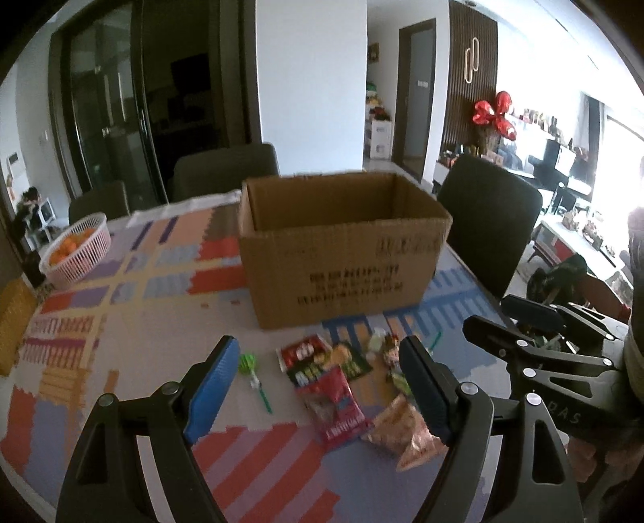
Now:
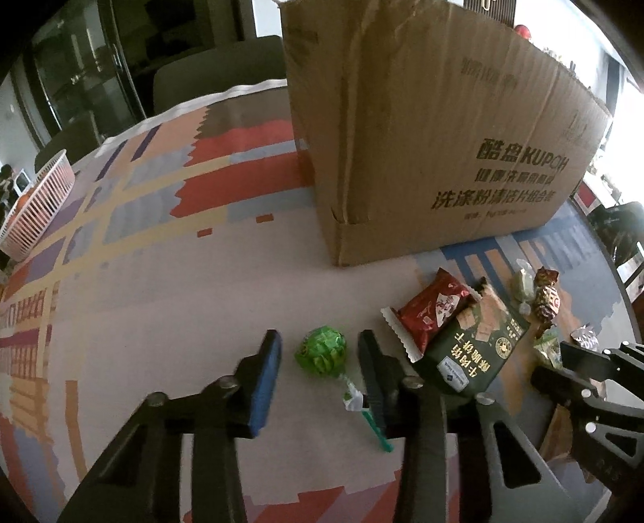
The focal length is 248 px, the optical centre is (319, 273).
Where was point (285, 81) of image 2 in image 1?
hidden
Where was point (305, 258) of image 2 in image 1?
[250, 324]
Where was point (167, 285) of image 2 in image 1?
[183, 329]
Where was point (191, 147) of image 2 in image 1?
[200, 246]
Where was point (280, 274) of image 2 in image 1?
[237, 330]
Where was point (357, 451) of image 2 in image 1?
[256, 410]
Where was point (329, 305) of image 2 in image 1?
[256, 346]
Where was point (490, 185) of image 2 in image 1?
[330, 291]
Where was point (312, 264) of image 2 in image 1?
[252, 327]
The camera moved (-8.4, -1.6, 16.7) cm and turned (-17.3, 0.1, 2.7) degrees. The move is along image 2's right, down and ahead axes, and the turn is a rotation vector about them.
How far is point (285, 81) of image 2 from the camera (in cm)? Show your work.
Same point in image 1: hidden, so can't triangulate
Estimated depth ≈ 39.0 cm
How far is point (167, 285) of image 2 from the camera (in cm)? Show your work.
Same point in image 1: (183, 329)
Lens distortion: too large to triangulate
Estimated depth ≈ 15.6 cm
